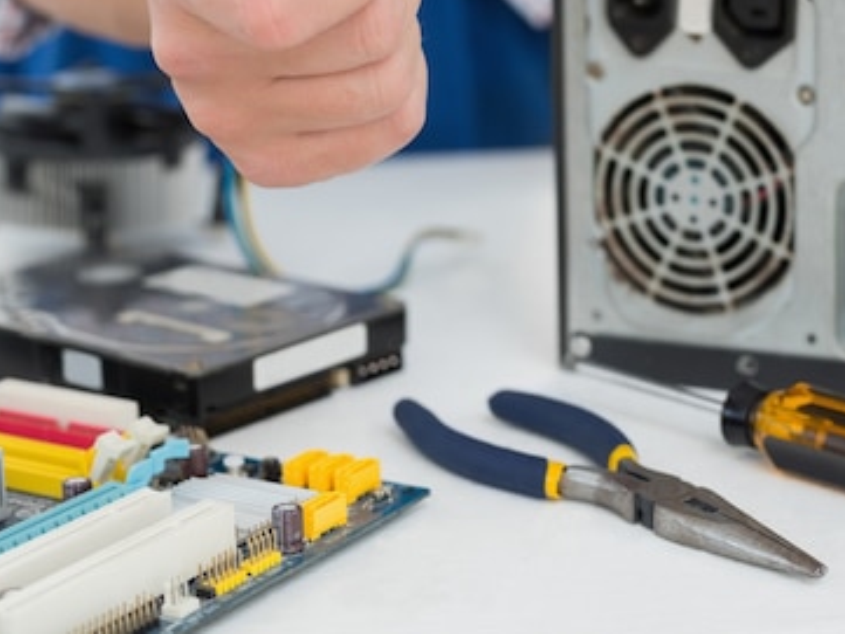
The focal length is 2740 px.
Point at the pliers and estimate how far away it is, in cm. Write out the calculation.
Pixel: (602, 480)
Edges: (396, 405), (822, 564)
Size in the image = √((822 − 396)² + (564 − 405)²) = 455 px
Real size ≈ 12.2 cm
Distance = focal length × real size / size in the image = 2740 × 12.2 / 455 = 73.5 cm
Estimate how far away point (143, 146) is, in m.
0.99
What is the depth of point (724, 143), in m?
0.82
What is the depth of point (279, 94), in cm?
70.7
